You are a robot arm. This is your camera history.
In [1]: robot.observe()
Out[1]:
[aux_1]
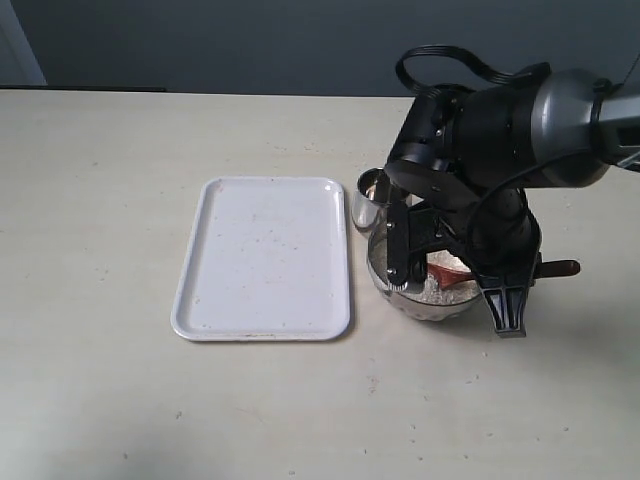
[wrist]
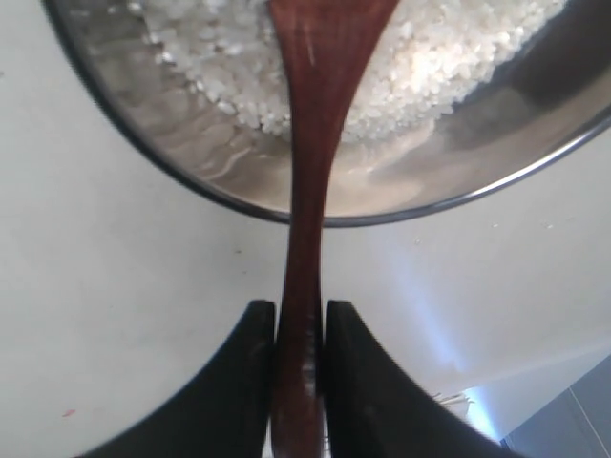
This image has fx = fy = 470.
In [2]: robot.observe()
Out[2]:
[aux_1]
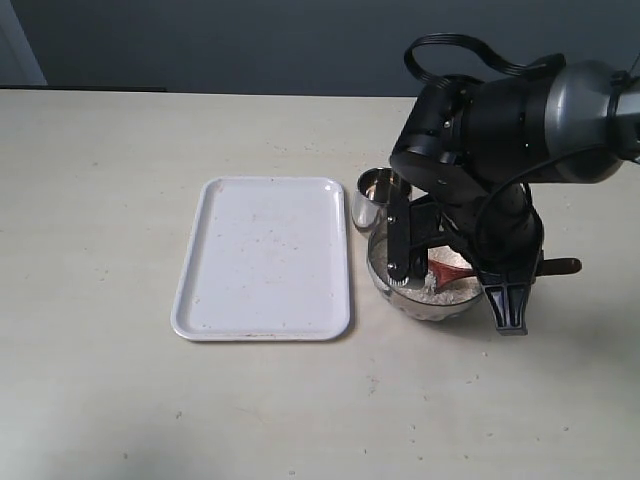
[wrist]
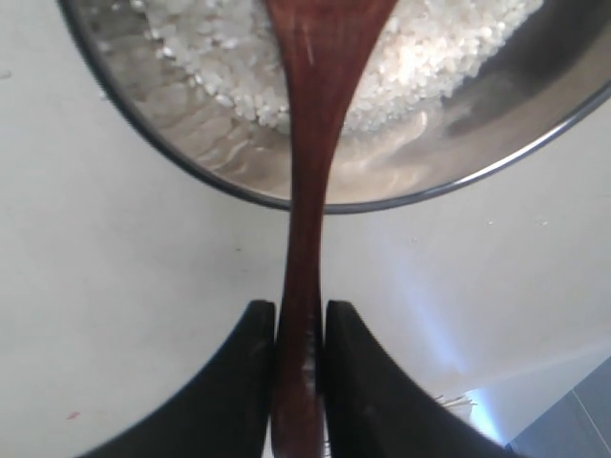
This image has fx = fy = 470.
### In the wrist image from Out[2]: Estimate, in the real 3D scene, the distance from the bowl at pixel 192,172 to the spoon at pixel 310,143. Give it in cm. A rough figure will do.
3 cm.

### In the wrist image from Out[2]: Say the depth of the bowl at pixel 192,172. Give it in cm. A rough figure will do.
11 cm.

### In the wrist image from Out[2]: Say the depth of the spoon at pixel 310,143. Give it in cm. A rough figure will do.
9 cm.

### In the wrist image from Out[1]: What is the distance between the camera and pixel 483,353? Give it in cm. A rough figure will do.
50 cm.

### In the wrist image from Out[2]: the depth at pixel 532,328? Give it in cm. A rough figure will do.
49 cm.

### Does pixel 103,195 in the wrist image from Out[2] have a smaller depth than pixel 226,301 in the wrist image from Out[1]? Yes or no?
Yes.

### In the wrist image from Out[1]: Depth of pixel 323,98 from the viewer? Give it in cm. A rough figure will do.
9 cm.

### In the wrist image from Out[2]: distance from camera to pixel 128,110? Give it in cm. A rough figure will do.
9 cm.

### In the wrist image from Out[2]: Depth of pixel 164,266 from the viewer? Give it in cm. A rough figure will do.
24 cm.

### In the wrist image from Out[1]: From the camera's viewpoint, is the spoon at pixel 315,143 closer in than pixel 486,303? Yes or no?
Yes.

